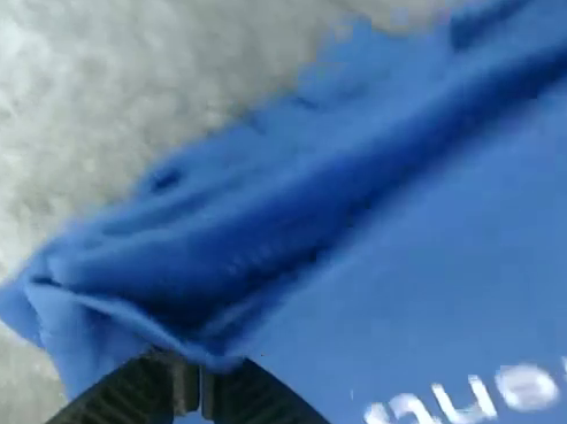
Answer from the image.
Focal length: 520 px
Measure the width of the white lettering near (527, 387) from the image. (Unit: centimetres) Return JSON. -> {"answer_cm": 1.3}
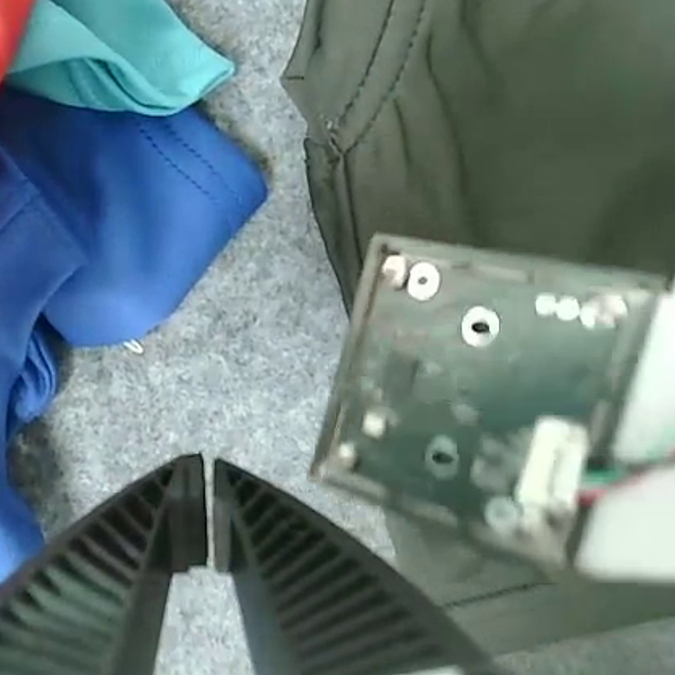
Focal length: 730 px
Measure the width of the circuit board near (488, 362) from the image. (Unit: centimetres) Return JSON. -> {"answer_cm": 3.6}
